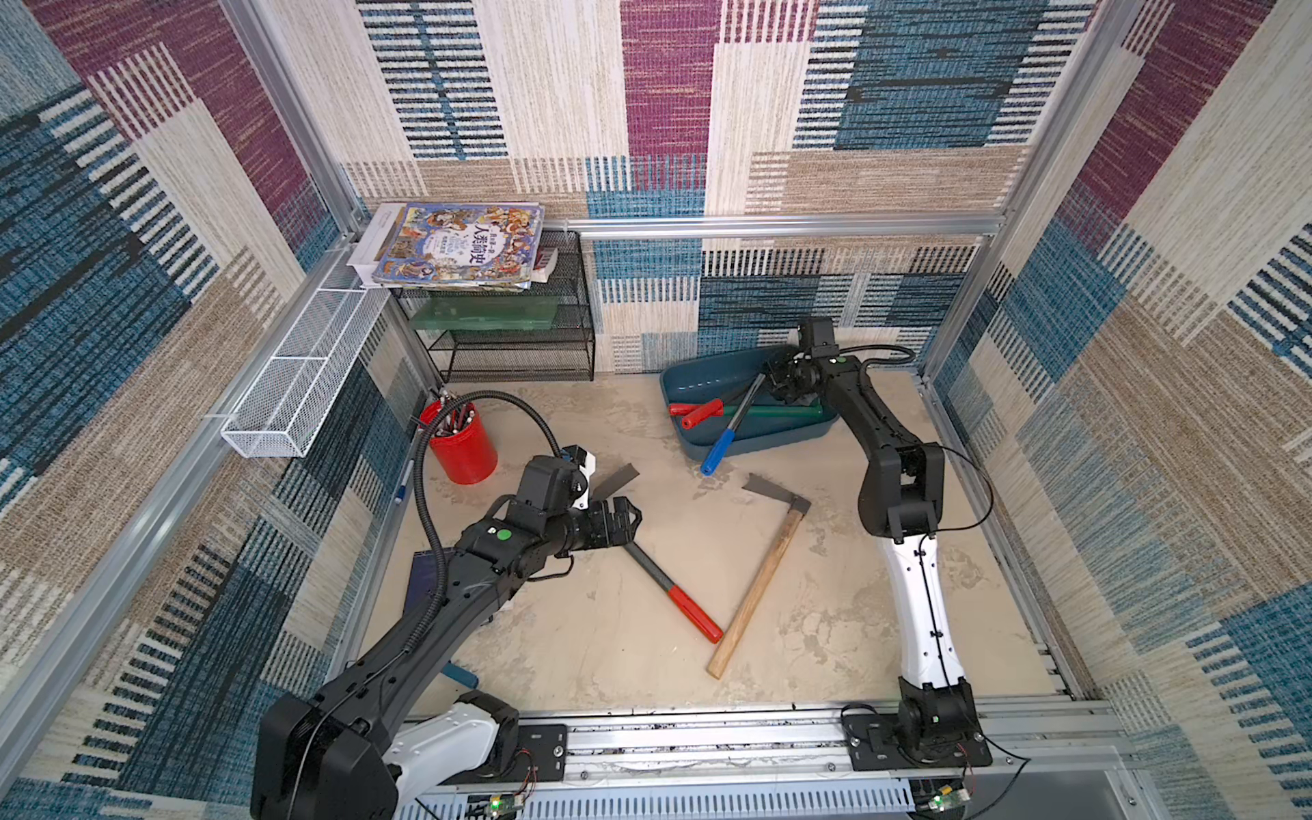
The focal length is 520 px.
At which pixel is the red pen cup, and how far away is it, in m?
(461, 443), 0.947 m
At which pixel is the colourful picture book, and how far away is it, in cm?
(486, 247), 81.2 cm
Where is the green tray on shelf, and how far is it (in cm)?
(469, 312), 101.8 cm
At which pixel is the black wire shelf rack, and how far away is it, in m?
(564, 353), 1.223 m
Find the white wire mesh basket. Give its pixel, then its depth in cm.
(305, 374), 76.4 cm
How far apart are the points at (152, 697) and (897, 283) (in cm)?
132.8
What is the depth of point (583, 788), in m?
0.727
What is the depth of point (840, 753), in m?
0.754
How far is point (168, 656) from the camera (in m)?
0.596
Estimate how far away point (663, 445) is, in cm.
110.5
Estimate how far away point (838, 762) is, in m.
0.745
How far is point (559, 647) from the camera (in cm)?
85.3
